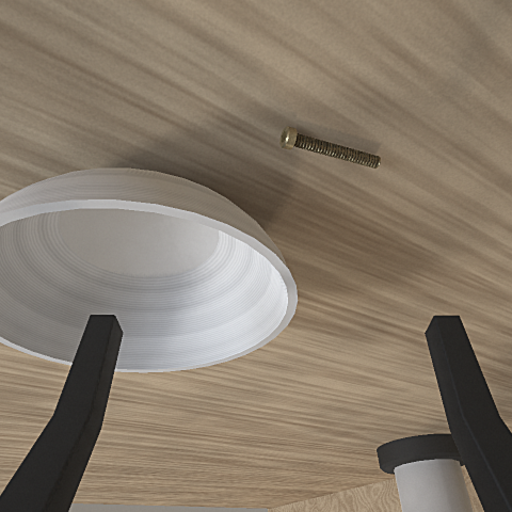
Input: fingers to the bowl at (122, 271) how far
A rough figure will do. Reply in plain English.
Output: I'd put it at 77 mm.
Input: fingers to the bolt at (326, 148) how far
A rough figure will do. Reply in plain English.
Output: I'd put it at 52 mm.
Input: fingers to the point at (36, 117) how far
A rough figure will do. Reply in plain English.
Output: I'd put it at 85 mm.
